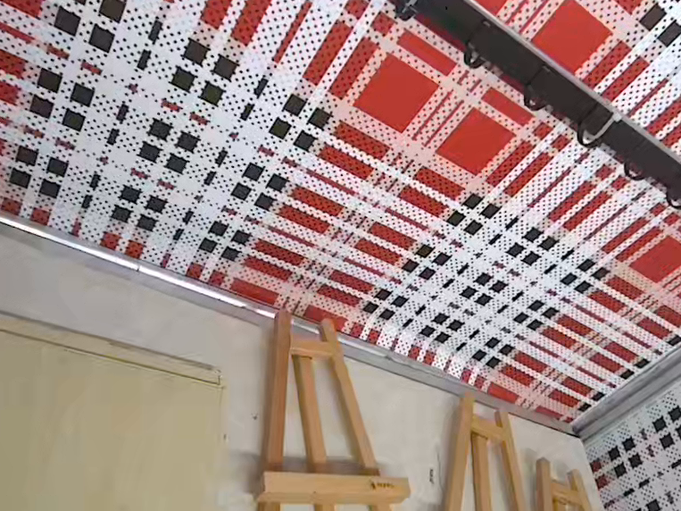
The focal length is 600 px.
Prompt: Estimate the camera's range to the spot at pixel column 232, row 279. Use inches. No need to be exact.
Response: About 34 in.

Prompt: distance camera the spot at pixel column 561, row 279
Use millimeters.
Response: About 872 mm.

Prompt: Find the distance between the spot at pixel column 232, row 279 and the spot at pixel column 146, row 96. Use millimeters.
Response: About 279 mm.

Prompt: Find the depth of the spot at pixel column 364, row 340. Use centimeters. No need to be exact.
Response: About 94 cm.

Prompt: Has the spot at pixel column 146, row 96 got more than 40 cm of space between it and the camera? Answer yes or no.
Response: Yes.

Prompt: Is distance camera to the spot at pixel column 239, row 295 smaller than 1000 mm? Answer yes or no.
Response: Yes.

